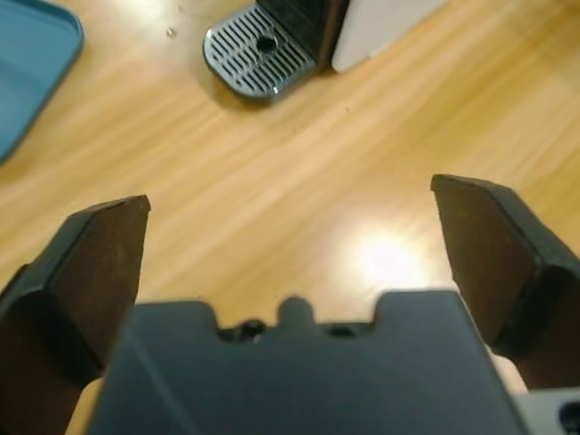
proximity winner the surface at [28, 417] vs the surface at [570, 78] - the surface at [28, 417]
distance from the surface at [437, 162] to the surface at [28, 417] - 34.0 cm
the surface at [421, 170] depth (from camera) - 33.4 cm
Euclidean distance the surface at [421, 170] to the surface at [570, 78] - 20.9 cm
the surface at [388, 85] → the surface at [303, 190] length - 13.9 cm
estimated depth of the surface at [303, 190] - 31.6 cm
